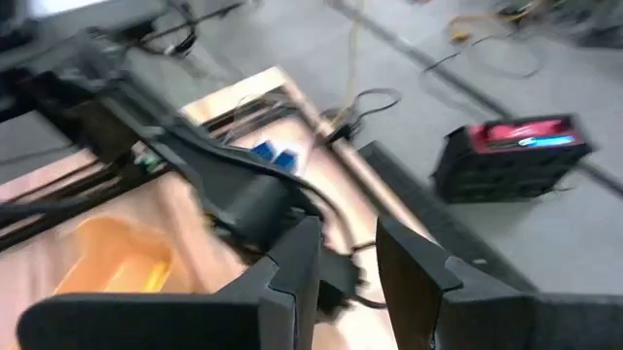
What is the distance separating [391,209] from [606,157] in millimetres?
1715

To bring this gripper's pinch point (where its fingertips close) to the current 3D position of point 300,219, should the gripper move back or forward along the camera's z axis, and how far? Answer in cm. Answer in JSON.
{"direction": "forward", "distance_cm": 17.2}

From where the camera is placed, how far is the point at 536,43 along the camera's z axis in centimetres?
216.0

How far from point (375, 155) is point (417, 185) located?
16.2 cm

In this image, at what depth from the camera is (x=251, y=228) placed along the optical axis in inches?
9.66

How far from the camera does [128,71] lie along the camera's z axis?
289 millimetres

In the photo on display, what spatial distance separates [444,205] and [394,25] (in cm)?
198.3

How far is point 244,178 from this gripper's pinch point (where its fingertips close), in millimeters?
170

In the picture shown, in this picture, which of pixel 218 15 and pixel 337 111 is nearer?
pixel 337 111

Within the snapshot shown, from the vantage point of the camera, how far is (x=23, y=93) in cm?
75.6

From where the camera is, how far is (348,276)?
0.922ft

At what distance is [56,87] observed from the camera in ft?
0.994

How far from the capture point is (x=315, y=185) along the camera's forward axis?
623 millimetres

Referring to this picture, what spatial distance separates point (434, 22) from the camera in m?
2.387

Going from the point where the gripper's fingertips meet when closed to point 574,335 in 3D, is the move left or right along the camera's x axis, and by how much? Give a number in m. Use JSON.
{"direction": "right", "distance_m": 0.018}

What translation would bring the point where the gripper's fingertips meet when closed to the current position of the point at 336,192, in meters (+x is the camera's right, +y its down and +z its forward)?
(0.029, 0.014, 0.500)

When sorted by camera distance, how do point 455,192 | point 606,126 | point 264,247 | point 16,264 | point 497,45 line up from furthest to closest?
point 497,45
point 606,126
point 455,192
point 16,264
point 264,247

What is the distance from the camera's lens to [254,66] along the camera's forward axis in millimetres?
2245

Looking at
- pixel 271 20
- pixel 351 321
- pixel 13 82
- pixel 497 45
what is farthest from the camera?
pixel 271 20

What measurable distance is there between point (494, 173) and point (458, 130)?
0.240 m

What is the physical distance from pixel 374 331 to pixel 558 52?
2.484 meters

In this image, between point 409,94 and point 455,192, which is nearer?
point 455,192

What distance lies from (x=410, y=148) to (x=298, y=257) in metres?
1.740

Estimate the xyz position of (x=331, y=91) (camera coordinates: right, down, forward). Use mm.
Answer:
(99, -545, 2029)

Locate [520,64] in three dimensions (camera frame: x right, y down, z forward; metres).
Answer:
(1.349, -0.738, 2.054)

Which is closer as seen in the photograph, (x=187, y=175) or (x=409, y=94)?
(x=187, y=175)

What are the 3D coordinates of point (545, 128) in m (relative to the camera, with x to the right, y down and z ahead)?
(0.900, -0.186, 1.220)
